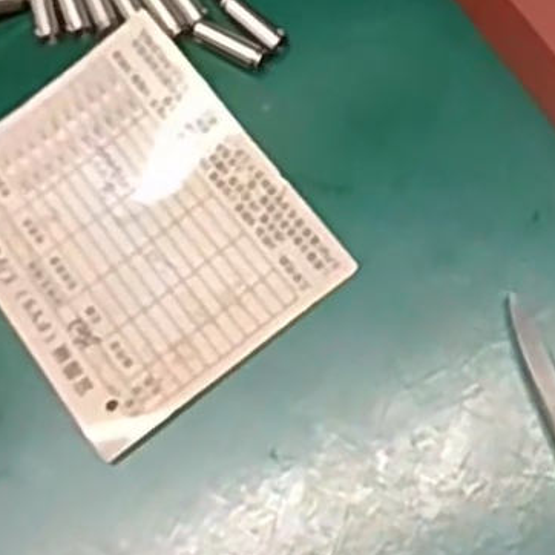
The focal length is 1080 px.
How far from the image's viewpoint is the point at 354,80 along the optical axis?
0.33 m

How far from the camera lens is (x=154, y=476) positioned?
0.31 metres

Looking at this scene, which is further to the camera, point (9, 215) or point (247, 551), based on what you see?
point (9, 215)

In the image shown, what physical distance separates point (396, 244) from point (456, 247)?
0.058 feet

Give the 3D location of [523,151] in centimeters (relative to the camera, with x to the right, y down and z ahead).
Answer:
(7.4, -3.8, 31.9)

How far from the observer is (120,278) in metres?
0.32

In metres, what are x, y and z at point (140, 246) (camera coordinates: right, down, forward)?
(-0.041, -0.010, 0.326)

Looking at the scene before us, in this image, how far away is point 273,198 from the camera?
32.5 centimetres

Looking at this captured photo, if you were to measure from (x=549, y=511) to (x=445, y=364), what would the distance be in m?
0.05

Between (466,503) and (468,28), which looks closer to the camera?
(466,503)

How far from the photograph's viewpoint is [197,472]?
30.5cm

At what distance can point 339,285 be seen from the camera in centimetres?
31.5

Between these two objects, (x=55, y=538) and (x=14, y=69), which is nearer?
(x=55, y=538)

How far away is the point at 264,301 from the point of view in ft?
1.03

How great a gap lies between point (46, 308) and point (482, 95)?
0.14 m

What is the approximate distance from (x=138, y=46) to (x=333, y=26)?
0.204ft

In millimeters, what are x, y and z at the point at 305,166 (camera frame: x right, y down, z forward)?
(9, -34, 326)

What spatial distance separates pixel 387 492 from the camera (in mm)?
300

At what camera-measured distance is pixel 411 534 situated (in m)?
0.30

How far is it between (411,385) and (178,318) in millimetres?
69
